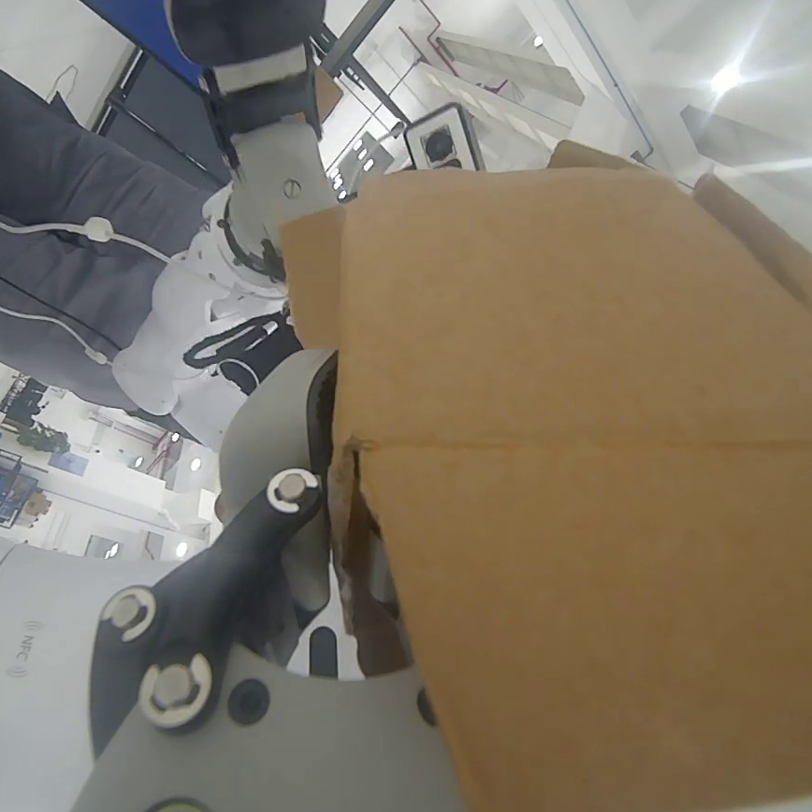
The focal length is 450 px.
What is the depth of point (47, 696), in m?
0.295
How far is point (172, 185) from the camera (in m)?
0.787
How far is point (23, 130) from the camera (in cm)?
66.9
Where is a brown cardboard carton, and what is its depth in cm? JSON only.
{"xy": [678, 570], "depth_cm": 6.1}
